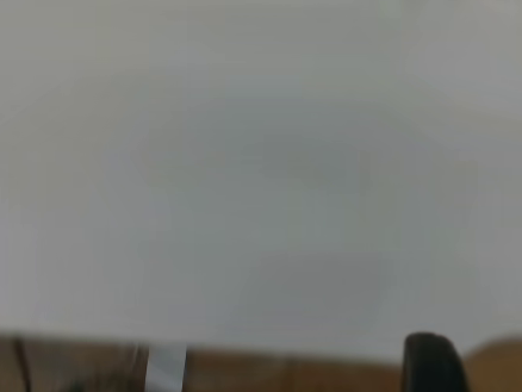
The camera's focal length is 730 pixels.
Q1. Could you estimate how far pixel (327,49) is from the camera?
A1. 0.519 meters.

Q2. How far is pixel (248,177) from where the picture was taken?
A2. 0.489 meters.

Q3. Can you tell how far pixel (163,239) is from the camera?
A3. 0.477 meters.

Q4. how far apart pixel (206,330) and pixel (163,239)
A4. 0.066 meters.

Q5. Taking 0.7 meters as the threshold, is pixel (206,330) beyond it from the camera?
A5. No.

